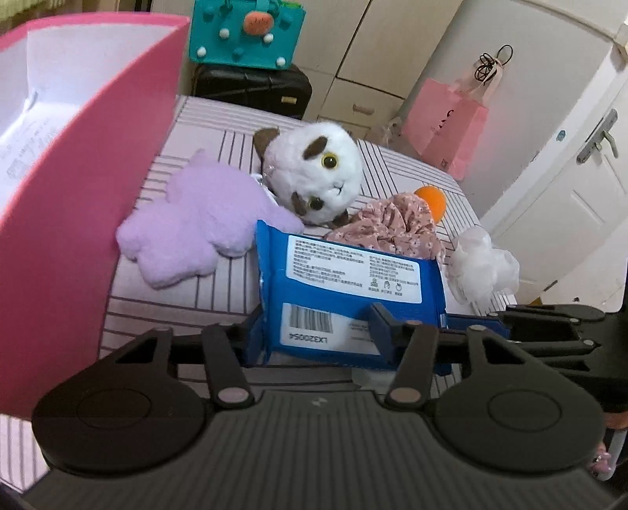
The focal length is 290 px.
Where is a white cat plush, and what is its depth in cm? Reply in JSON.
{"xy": [318, 173], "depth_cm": 18.7}
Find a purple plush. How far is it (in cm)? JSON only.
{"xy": [196, 220], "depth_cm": 15.9}
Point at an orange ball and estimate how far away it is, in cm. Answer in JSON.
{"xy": [432, 196], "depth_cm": 27.9}
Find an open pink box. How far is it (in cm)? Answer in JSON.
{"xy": [86, 177], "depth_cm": 9.0}
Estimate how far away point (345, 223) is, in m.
0.232
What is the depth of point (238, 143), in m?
0.267
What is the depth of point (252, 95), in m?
0.734
